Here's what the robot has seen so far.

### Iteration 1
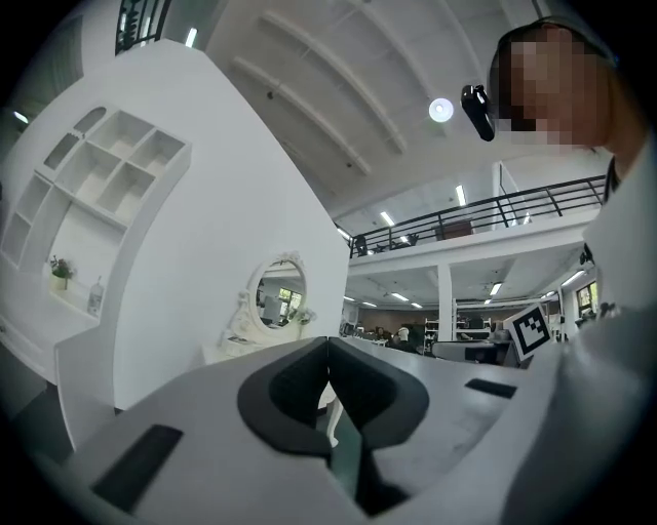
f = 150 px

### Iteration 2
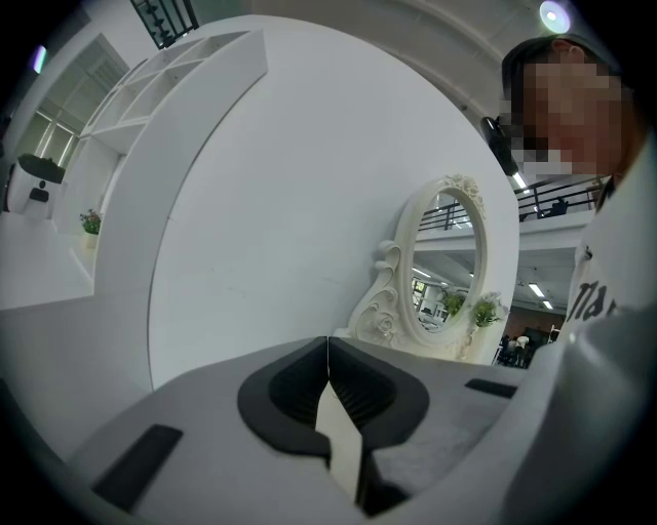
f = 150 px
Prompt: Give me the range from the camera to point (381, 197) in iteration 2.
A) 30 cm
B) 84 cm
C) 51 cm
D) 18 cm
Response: C)

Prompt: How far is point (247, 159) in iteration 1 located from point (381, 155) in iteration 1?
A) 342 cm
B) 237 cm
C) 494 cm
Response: C)

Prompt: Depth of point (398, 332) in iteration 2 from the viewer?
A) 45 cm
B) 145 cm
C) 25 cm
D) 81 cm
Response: A)

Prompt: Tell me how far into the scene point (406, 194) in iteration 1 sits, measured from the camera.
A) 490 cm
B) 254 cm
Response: A)

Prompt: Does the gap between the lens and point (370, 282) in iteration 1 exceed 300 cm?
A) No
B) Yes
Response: B)

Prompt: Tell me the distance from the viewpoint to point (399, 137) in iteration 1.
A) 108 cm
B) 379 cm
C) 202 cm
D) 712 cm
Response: B)

